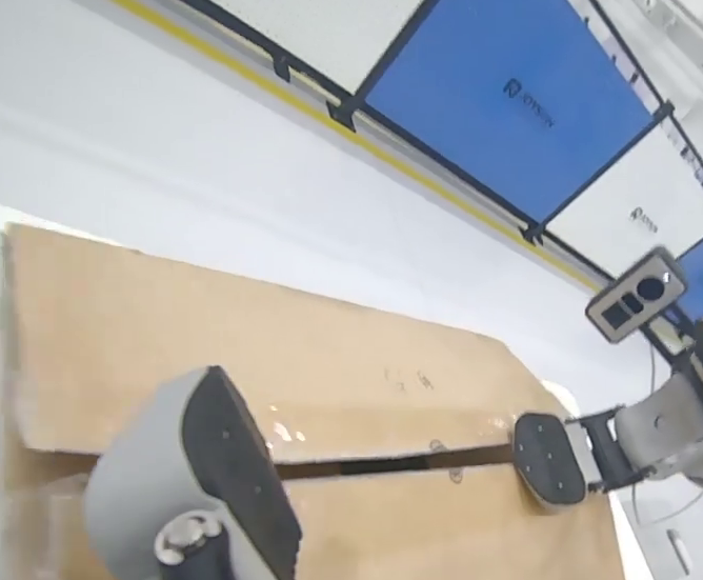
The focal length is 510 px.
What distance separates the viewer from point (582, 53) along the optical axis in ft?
8.227

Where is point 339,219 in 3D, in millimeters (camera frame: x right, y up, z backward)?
(-40, 265, -2058)

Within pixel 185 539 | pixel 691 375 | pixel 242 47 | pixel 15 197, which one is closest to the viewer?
pixel 185 539

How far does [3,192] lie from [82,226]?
15.2 cm

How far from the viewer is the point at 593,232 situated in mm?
3471

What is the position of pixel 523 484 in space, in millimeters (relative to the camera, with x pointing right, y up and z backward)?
(94, -108, -259)

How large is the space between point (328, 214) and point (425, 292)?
1.566 ft

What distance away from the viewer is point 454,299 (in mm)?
2217

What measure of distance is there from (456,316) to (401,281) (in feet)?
0.973

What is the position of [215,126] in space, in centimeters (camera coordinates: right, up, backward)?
(-44.0, 53.3, -193.9)

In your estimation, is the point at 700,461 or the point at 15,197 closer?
the point at 700,461

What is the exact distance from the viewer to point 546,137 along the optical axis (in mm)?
2849

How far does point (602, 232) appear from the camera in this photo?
347.9 cm

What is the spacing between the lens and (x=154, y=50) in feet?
6.577

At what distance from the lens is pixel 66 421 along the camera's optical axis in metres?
0.159

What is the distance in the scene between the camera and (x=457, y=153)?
287.9 cm

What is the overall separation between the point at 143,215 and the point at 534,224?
2.541 m

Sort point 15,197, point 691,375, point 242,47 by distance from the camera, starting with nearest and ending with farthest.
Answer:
1. point 691,375
2. point 15,197
3. point 242,47

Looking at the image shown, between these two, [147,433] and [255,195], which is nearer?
[147,433]

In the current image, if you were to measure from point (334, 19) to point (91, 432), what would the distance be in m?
2.464

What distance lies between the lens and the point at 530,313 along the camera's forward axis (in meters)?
2.644

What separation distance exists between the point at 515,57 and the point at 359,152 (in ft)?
2.897

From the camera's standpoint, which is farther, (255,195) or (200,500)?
(255,195)
